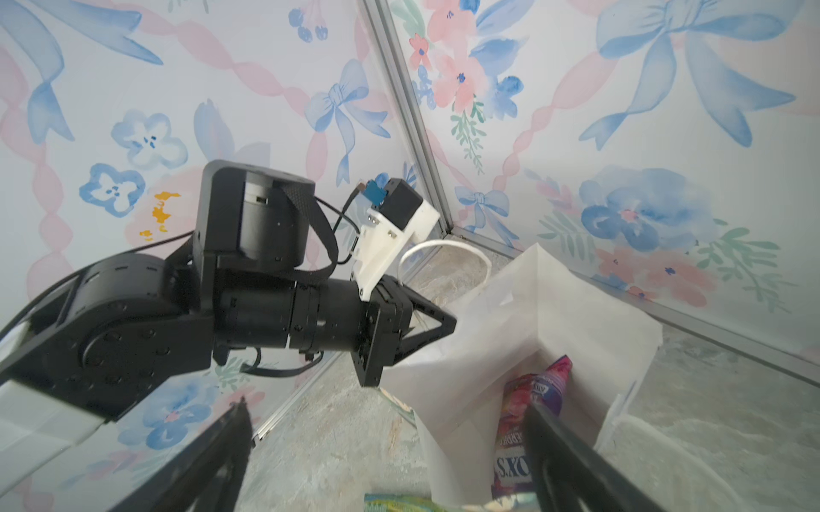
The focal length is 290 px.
Q: Measure how far the paper bag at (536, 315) is from the gripper's fingertips.
(a) 19.7 cm
(b) 12.2 cm
(c) 7.5 cm
(d) 31.9 cm
A: d
